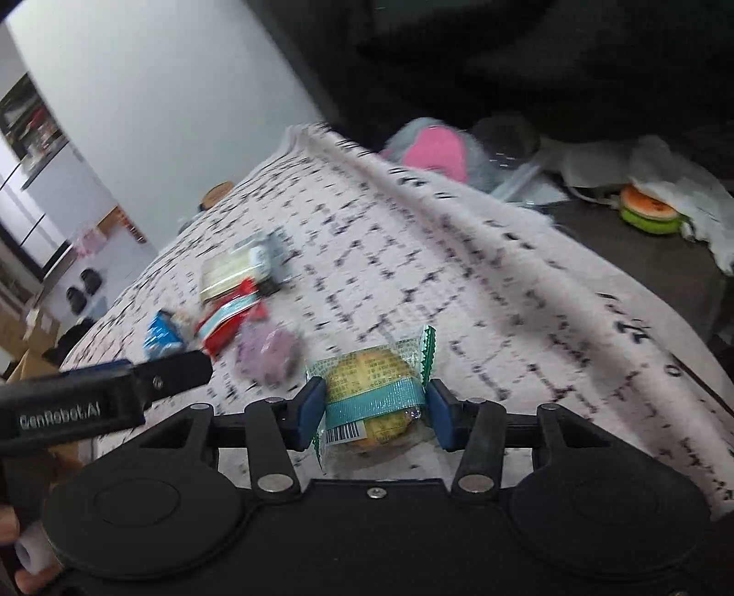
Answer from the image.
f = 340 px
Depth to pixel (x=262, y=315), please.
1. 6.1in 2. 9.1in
2
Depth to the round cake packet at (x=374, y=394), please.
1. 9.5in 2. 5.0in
2
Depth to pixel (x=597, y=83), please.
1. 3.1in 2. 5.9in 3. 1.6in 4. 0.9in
2
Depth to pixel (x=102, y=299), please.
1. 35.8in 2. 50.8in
2
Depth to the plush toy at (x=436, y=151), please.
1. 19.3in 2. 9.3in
2
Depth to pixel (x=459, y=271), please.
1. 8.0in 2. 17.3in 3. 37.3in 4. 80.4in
1
